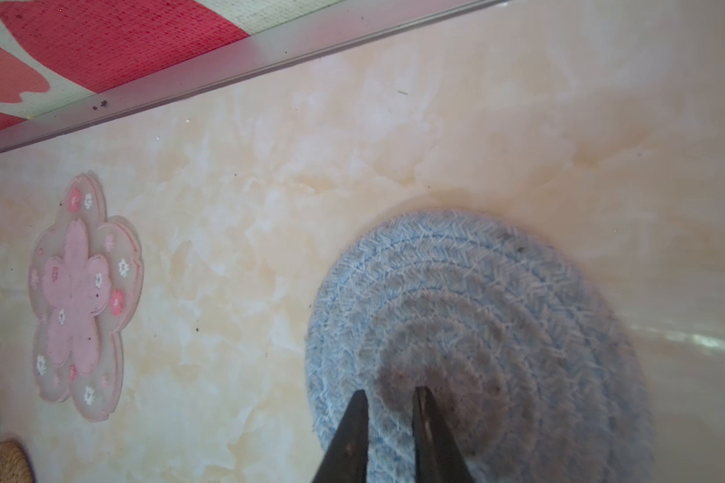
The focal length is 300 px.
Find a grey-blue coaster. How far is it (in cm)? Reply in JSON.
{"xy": [453, 304], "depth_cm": 9.6}
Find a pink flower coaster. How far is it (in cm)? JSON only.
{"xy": [86, 273], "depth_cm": 20.4}
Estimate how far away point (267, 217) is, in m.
0.139
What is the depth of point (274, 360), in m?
0.133
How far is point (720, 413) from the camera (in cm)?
7.3
